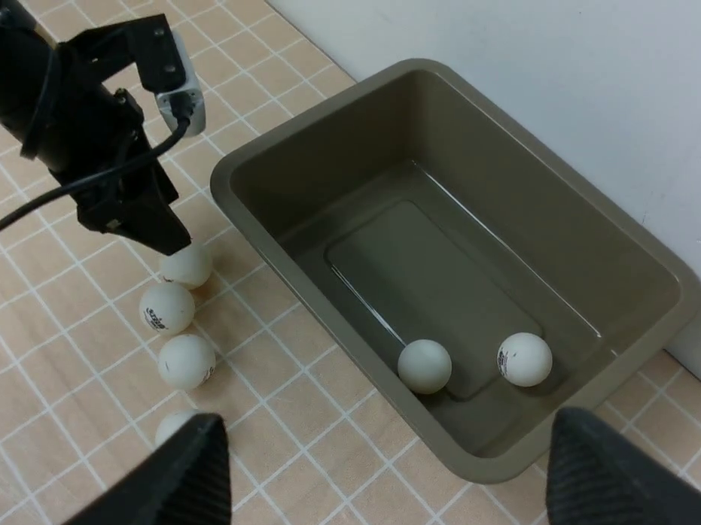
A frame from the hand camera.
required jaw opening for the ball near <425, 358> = 1.5 inches
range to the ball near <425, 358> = 19.3 inches
